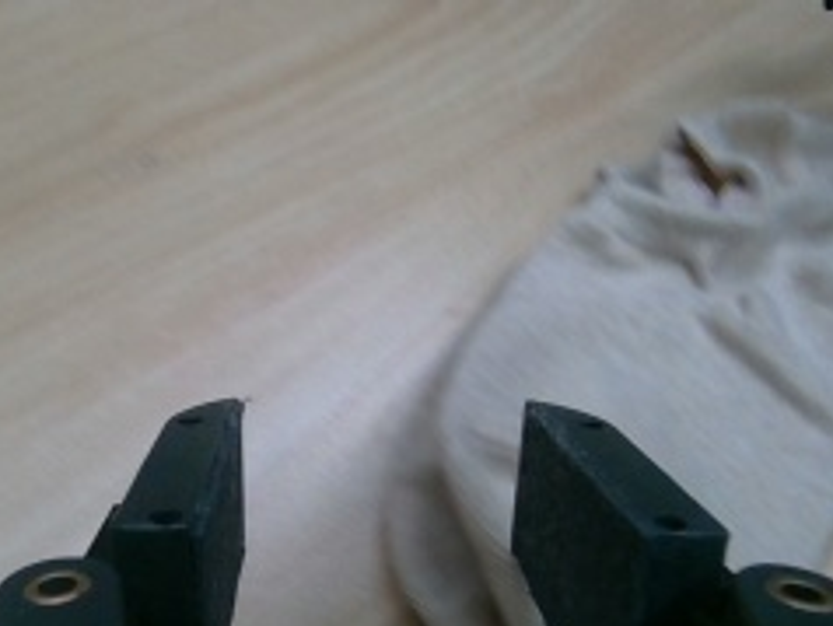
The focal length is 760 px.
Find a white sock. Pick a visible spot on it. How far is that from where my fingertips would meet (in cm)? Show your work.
Where the fingertips would meet: at (373, 470), depth ≈ 11.4 cm
White sock: at (712, 316), depth ≈ 18.3 cm
Ahead = object depth - fingertip depth = 18.3 - 11.4 = 6.9 cm
Right of the fingertips ≈ 8.8 cm
Down from the fingertips ≈ -3.3 cm
Straight-line distance = √(ahead² + right² + down²) = √(6.9² + 8.8² + (-3.3)²) = 11.7 cm
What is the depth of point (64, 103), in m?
0.227
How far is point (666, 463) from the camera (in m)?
0.163
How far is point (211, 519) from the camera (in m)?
0.080
